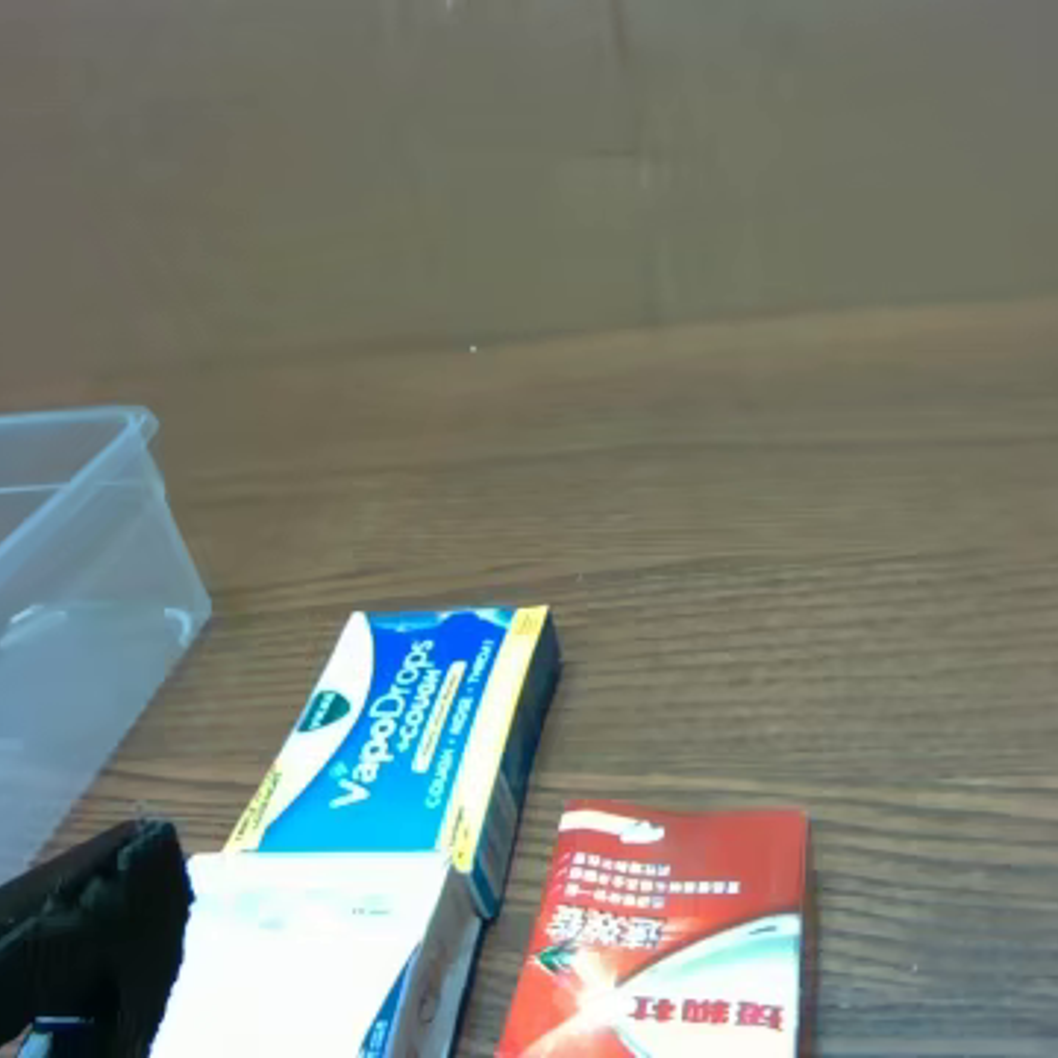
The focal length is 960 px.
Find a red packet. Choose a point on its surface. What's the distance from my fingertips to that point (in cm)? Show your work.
Where the fingertips would meet: at (624, 875), depth ≈ 9.5 cm
Red packet: at (665, 941), depth ≈ 23.5 cm
Ahead = object depth − fingertip depth = 23.5 − 9.5 = 14.0 cm
Right of the fingertips ≈ 1.0 cm
Down from the fingertips ≈ 6.8 cm
Distance = √(ahead² + right² + down²) = √(14.0² + 1.0² + 6.8²) = 15.6 cm
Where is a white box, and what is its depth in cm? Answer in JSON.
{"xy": [310, 956], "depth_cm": 24.2}
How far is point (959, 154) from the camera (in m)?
0.54
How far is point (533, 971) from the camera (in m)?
0.23
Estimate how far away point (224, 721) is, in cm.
37.8
